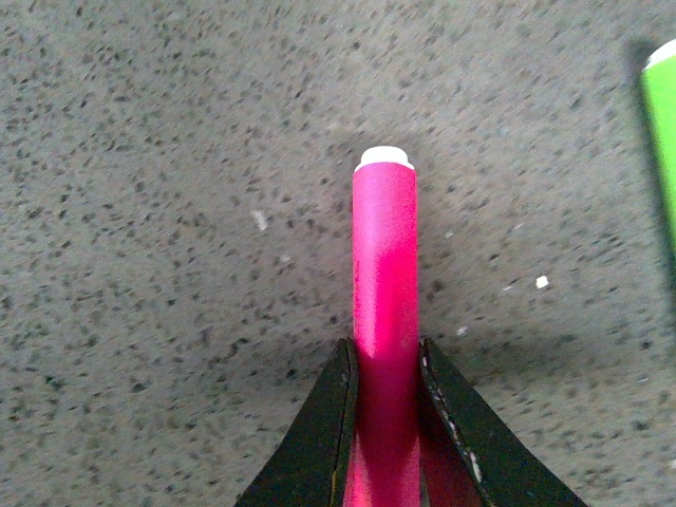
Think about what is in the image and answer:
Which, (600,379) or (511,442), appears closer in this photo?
(511,442)

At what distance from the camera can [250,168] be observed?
11.2 cm

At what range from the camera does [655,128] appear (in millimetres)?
116

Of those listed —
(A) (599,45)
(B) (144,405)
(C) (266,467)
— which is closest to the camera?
(C) (266,467)

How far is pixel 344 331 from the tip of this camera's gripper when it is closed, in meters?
0.009

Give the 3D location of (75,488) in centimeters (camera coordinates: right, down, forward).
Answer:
(-6.1, 5.3, 9.6)

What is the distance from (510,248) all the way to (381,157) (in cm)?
4.4

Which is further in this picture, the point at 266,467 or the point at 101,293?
the point at 101,293

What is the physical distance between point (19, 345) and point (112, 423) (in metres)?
0.030

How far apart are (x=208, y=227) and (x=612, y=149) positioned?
0.371ft

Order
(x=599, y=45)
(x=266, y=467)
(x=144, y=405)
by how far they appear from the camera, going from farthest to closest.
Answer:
(x=599, y=45), (x=144, y=405), (x=266, y=467)

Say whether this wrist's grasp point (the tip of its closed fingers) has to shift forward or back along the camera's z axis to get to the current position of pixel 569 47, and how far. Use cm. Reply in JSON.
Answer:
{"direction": "forward", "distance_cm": 2.2}

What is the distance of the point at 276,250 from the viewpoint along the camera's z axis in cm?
10.8

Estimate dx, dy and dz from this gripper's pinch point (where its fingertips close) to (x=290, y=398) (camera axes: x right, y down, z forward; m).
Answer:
(-0.019, 0.012, 0.002)

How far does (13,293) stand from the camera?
0.104 meters

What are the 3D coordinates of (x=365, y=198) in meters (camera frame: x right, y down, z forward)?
(0.006, -0.014, 0.096)

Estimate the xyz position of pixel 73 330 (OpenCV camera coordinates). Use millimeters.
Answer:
(-65, 18, 103)

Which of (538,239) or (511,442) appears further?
(538,239)

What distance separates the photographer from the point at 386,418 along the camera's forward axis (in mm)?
86

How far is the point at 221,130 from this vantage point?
0.372 ft

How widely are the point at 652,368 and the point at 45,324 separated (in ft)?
0.502

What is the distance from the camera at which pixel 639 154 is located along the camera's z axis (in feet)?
0.385

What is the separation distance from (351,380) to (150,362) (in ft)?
0.171

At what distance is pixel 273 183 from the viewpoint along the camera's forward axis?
0.111 metres

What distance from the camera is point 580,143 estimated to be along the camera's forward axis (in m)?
0.117

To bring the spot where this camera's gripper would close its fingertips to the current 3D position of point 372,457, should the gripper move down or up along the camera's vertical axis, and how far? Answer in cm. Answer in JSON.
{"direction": "down", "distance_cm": 1.9}

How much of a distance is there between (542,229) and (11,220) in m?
0.139
